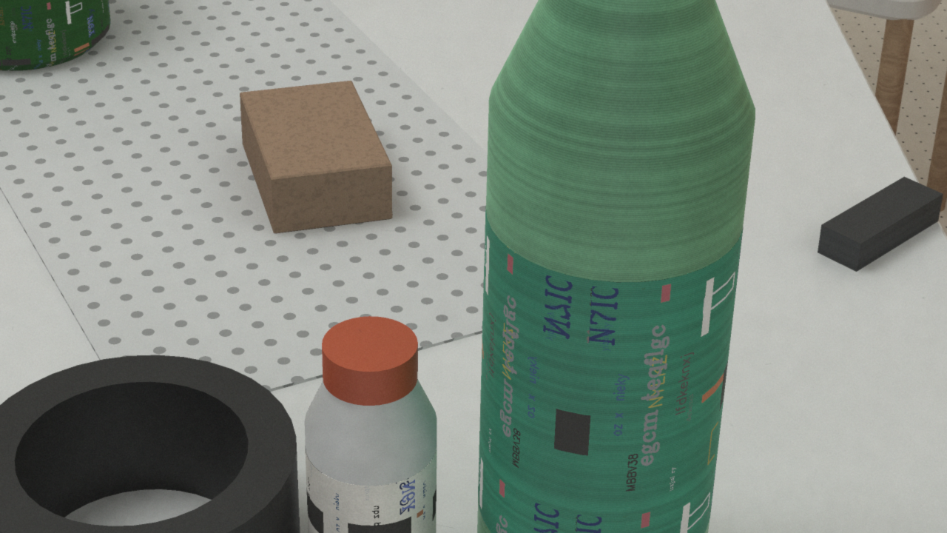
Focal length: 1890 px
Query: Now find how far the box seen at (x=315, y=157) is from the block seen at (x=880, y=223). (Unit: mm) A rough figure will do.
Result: 247
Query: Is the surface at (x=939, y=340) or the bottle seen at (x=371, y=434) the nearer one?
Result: bottle seen at (x=371, y=434)
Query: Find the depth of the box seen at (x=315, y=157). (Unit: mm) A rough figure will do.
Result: 825
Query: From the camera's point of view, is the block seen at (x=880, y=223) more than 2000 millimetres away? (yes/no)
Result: No.
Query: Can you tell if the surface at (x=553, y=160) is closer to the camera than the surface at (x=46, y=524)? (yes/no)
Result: Yes.
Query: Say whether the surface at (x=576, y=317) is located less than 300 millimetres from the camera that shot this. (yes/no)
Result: No.
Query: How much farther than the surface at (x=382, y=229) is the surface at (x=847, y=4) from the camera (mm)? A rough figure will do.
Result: 1118
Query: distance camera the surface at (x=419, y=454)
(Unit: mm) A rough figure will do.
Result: 596
